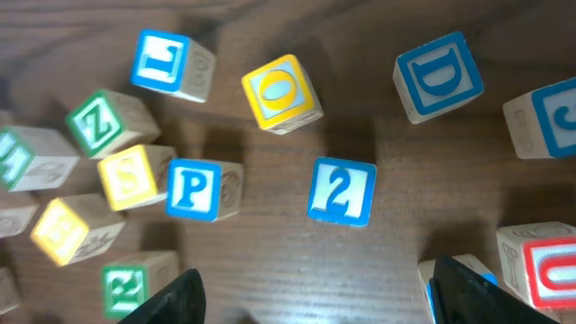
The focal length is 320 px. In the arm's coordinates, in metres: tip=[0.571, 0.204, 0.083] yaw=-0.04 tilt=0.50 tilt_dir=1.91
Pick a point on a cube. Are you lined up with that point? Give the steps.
Cube: at (436, 77)
Spot straight below the gripper: (339, 240)
Gap right in the image ≈ 0.047 m
Gap up in the image ≈ 0.080 m
Image right, in the arm's axes = (cos(yaw), sin(yaw)) = (cos(-0.04), sin(-0.04)) = (0.999, -0.040)
Image up, in the arm's axes = (-sin(yaw), cos(yaw)) = (0.040, 0.999)
Move = gap right * image right + gap up * image up = 0.047 * (0.999, -0.040) + 0.080 * (0.040, 0.999) = (0.050, 0.078) m
New position = tip + move = (0.571, 0.204) + (0.050, 0.078) = (0.621, 0.282) m
Distance to move = sqrt(0.050^2 + 0.078^2) = 0.093 m
Lined up (within 0.02 m)? 0.093 >= 0.02, so no
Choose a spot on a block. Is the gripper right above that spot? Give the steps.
Block: at (283, 98)
Spot straight below the gripper: (339, 240)
Gap right in the image ≈ -0.024 m
Gap up in the image ≈ 0.074 m
Image right, in the arm's axes = (cos(yaw), sin(yaw)) = (cos(-0.04), sin(-0.04)) = (0.999, -0.040)
Image up, in the arm's axes = (-sin(yaw), cos(yaw)) = (0.040, 0.999)
Move = gap right * image right + gap up * image up = -0.024 * (0.999, -0.040) + 0.074 * (0.040, 0.999) = (-0.021, 0.075) m
New position = tip + move = (0.571, 0.204) + (-0.021, 0.075) = (0.550, 0.279) m
Distance to move = sqrt((-0.021)^2 + 0.075^2) = 0.078 m
Lined up (within 0.02 m)? 0.078 >= 0.02, so no
